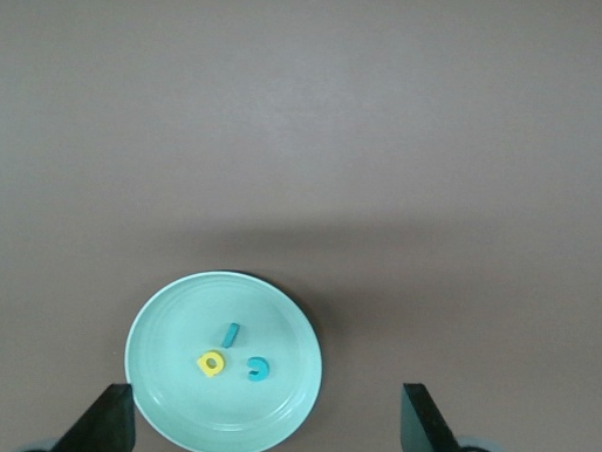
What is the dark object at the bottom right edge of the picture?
A gripper finger

Please tell me the depth of the spot at x=254, y=247 as seen from the camera. Tell me briefly.
Maybe 0.463 m.

The green plate at pixel x=159, y=394 — depth? Tell me briefly.
Estimated at 0.475 m.

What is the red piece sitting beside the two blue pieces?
The piece beside the two blue ones is yellow, not red, and it looks like a small letter or shape with a round hole.

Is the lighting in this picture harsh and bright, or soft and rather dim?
Soft and rather dim

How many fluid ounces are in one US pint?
16 fluid ounces

